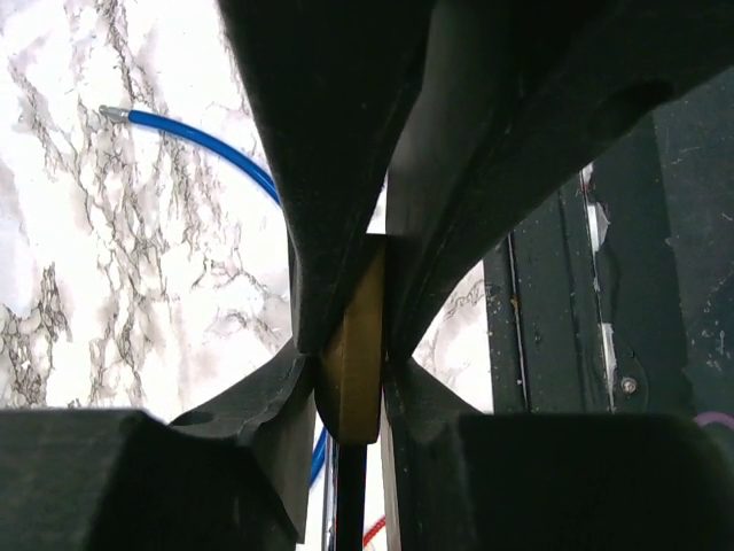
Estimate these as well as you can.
**Find the depth of the surface at (521, 232). Measure in centimeters. Format: JSON**
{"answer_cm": 36.9}

**Can you see whether the surface at (213, 333) or the surface at (445, 122) is farther from the camera? Format: JSON**
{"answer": "surface at (213, 333)"}

**Is it the surface at (266, 74) or the surface at (650, 229) that's closer to the camera? Format: JSON**
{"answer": "surface at (266, 74)"}

**Determine whether the surface at (82, 195) is located at a distance greater than 20 centimeters from the camera. Format: JSON**
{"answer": true}

**I'd like the distance from the camera to the surface at (658, 204). Measure in centimeters. Format: JSON**
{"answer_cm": 35.9}

**Distance from the surface at (266, 74) to the surface at (650, 229) in centimeters? Format: JSON**
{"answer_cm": 39.5}

**Please compute the straight-line distance between the surface at (521, 232) and the surface at (658, 204). Measure in centimeters. Format: JSON**
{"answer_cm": 11.1}

